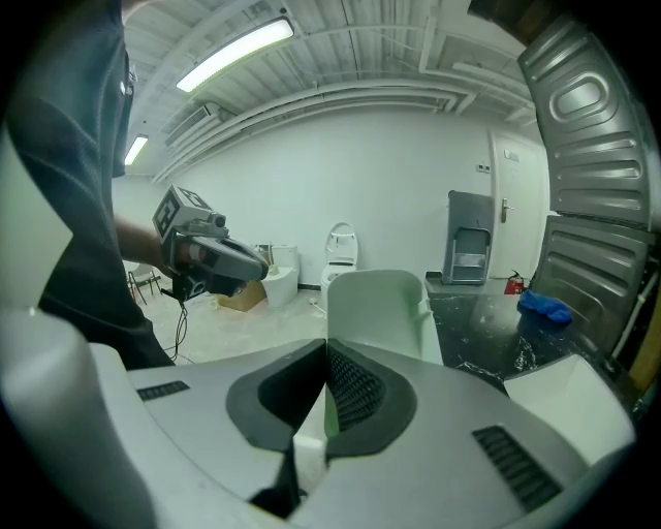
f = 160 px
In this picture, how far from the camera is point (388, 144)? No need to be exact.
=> 1.6 m
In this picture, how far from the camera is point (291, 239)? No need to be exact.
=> 2.2 m
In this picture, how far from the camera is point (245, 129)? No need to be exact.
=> 1.9 m
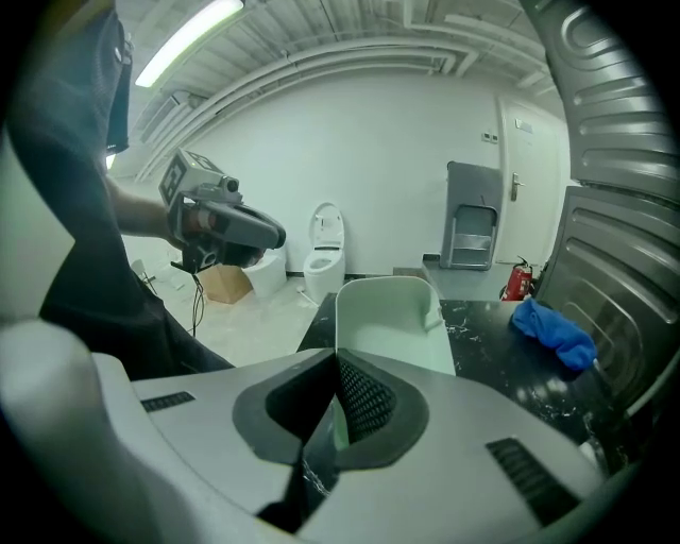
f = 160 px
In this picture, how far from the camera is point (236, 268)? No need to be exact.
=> 1.8 m
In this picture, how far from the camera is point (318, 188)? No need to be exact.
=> 1.7 m
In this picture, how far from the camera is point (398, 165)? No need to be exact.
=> 1.5 m
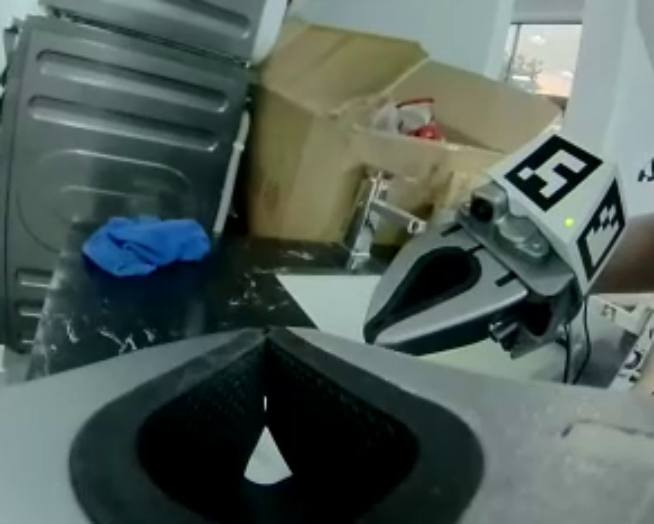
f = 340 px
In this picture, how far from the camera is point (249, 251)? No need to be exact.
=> 0.5 m
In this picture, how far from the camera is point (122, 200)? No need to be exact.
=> 0.7 m
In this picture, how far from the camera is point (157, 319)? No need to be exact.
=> 0.3 m
